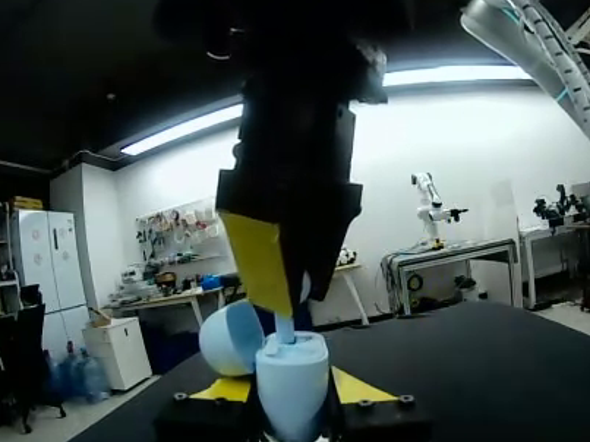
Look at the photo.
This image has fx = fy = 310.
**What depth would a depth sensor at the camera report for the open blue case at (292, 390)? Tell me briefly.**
It's roughly 0.09 metres from the lens.

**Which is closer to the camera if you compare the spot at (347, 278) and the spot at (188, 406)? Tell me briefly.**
The spot at (188, 406) is closer to the camera.

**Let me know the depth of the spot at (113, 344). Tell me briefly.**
It's roughly 2.12 metres from the lens.

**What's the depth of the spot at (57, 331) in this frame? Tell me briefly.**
It's roughly 2.33 metres from the lens.

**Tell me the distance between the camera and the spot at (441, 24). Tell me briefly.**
Maybe 2.69 metres.

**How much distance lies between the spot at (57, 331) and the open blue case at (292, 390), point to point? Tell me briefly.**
Around 3.47 metres.

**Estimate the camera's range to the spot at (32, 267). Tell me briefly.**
Roughly 2.23 metres.

